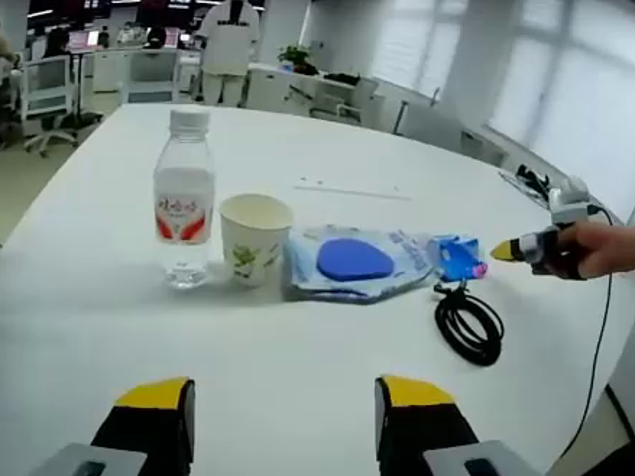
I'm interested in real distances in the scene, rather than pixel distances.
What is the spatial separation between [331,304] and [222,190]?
268mm

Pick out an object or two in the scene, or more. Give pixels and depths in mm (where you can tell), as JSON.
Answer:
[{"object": "water bottle", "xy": [184, 198]}, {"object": "blue packet", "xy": [456, 256], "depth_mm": 484}, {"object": "blue lid", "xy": [355, 261], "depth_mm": 389}, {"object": "black cable coil", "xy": [467, 323]}, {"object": "paper cup", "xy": [255, 239], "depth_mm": 278}, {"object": "white table", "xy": [290, 350], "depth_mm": 268}]

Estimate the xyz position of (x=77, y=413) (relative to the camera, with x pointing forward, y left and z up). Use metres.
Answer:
(0.151, 0.179, -0.133)

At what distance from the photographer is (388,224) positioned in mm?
526

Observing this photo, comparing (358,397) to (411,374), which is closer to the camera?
(358,397)

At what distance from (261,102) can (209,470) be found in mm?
3187

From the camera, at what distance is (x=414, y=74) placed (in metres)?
3.349

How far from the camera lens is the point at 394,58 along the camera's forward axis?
11.938 ft

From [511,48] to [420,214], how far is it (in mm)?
2883

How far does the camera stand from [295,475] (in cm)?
17.4

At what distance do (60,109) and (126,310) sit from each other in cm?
271.1

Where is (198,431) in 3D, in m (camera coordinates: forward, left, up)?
(0.181, 0.084, -0.143)

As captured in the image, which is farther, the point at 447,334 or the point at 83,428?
the point at 447,334

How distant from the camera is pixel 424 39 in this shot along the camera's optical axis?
3.123 metres

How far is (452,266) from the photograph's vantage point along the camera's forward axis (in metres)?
0.460

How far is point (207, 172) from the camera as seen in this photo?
0.239 m

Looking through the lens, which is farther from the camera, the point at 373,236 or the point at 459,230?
the point at 459,230

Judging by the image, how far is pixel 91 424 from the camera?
0.492 feet
